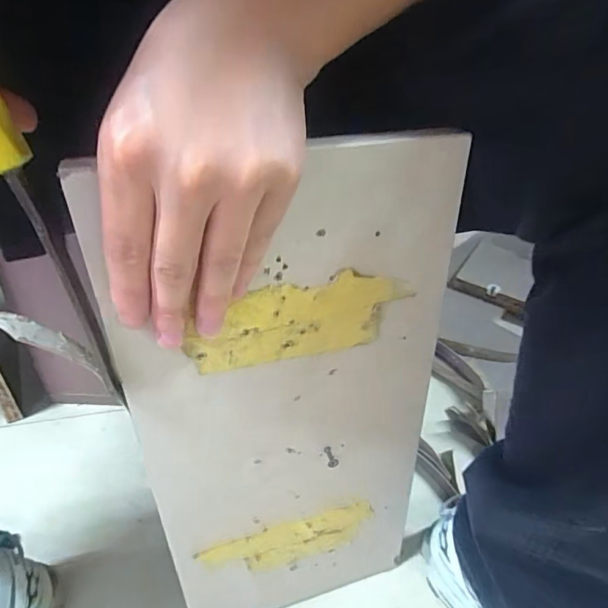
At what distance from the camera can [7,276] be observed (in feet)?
1.64

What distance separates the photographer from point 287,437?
0.32 meters

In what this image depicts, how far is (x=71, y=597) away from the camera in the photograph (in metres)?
0.44

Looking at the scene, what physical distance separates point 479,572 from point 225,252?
12.59 inches

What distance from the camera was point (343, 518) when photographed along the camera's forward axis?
1.274ft

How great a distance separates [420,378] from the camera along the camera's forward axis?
32.5 cm

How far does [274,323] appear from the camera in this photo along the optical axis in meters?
0.27

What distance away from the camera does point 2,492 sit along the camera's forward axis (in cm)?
52.7

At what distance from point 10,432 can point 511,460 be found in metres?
0.57

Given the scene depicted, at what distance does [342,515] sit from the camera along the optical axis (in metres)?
0.39

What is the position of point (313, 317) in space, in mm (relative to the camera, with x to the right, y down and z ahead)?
(6, 8, 275)

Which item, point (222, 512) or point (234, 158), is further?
point (222, 512)

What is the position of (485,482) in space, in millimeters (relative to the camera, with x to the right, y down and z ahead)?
(137, 134, 352)

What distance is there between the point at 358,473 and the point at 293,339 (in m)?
0.15

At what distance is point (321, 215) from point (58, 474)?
0.48m

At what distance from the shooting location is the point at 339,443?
34.0cm

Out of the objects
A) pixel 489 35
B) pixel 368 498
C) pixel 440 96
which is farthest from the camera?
pixel 368 498

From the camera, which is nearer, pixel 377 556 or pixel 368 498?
pixel 368 498

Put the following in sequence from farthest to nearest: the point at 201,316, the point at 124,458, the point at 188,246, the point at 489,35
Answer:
the point at 124,458 → the point at 489,35 → the point at 201,316 → the point at 188,246

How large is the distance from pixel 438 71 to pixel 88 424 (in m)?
0.54

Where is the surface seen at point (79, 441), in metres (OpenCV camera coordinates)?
(-0.270, 0.166, 0.578)

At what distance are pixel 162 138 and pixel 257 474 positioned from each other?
0.24 metres

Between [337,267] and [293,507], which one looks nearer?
[337,267]
